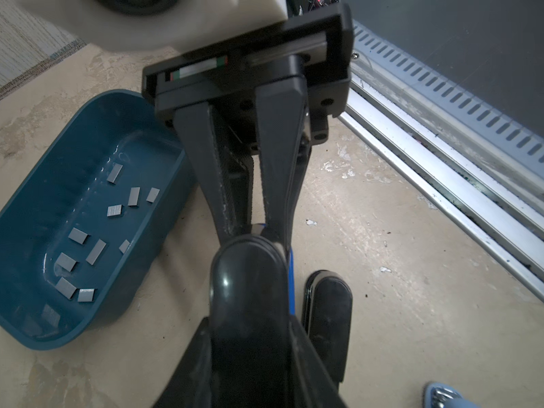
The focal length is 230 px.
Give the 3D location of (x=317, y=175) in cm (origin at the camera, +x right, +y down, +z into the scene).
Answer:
(5.2, -3.2, 27.6)

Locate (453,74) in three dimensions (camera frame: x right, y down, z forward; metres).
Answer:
(0.224, -0.151, 0.305)

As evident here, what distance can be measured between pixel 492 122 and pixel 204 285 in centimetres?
36.1

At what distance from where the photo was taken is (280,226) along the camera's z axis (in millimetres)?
100

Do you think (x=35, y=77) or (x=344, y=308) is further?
(x=35, y=77)

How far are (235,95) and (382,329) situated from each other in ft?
0.741

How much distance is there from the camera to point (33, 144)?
329mm

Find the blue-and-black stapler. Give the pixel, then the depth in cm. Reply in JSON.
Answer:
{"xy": [245, 282], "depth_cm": 7.7}

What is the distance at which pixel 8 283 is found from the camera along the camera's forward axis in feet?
0.701

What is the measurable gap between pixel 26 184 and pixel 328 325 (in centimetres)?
33.0

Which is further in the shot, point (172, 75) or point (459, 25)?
point (459, 25)

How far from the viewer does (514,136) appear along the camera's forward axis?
0.272 m

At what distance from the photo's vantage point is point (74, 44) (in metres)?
0.428

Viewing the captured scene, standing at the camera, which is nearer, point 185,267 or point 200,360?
point 200,360

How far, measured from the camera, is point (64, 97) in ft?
1.176

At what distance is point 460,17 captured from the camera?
0.332 m

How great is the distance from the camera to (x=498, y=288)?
228 mm

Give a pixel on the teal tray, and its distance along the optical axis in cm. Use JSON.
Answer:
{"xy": [40, 211], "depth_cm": 24.3}

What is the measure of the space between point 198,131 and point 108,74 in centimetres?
41.1

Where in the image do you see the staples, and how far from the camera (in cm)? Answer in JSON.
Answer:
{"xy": [96, 252], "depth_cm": 25.3}
